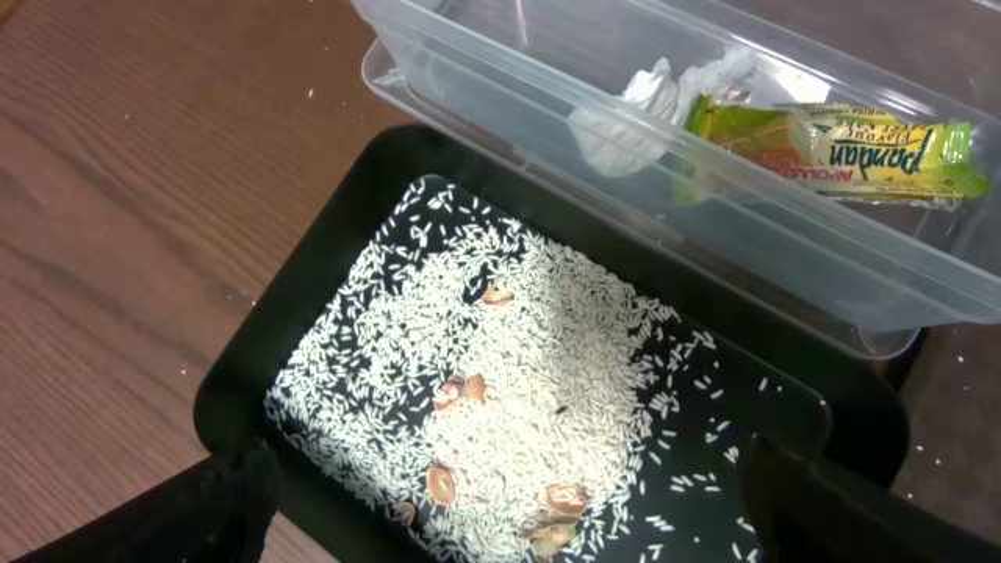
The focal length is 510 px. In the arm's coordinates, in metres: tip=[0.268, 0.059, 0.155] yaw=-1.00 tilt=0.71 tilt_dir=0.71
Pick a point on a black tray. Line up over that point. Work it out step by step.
Black tray: at (412, 150)
Spot straight below the gripper: (538, 431)
Offset right in the picture ≈ -0.065 m
Offset up in the picture ≈ 0.144 m
Picture right, in the arm's axes = (cos(yaw), sin(yaw)) = (cos(-1.00), sin(-1.00)) = (0.540, -0.841)
Picture up, in the arm's axes = (-sin(yaw), cos(yaw)) = (0.841, 0.540)
Move = offset right × picture right + offset up × picture up = -0.065 × (0.540, -0.841) + 0.144 × (0.841, 0.540) = (0.086, 0.132) m
New position = tip + move = (0.268, 0.059) + (0.086, 0.132) = (0.354, 0.191) m
Length of the move = √(0.086² + 0.132²) = 0.158 m
Lined up before moving (within 0.02 m)? 0.158 ≥ 0.02, so no
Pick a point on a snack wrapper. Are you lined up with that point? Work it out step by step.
Snack wrapper: at (864, 157)
Spot straight below the gripper: (538, 431)
Offset right in the picture ≈ 0.160 m
Offset up in the picture ≈ 0.131 m
Picture right, in the arm's axes = (cos(yaw), sin(yaw)) = (cos(-1.00), sin(-1.00)) = (0.540, -0.841)
Picture up, in the arm's axes = (-sin(yaw), cos(yaw)) = (0.841, 0.540)
Move = offset right × picture right + offset up × picture up = 0.160 × (0.540, -0.841) + 0.131 × (0.841, 0.540) = (0.197, -0.064) m
New position = tip + move = (0.268, 0.059) + (0.197, -0.064) = (0.465, -0.005) m
Length of the move = √(0.197² + (-0.064)²) = 0.207 m
Lined up (within 0.02 m)? 0.207 ≥ 0.02, so no
